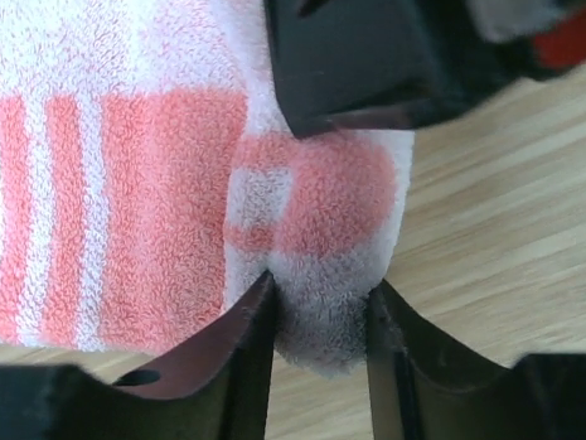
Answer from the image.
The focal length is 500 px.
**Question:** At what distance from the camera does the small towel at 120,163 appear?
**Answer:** 0.151 m

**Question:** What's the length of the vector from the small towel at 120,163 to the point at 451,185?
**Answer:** 0.098 m

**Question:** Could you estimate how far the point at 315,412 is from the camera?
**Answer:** 0.167 m

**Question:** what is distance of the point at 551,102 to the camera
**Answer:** 0.132 m

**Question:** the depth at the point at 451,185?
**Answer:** 0.143 m

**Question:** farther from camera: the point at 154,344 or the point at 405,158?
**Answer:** The point at 154,344

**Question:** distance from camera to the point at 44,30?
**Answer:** 0.148 m

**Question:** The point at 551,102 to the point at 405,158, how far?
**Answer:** 0.044 m

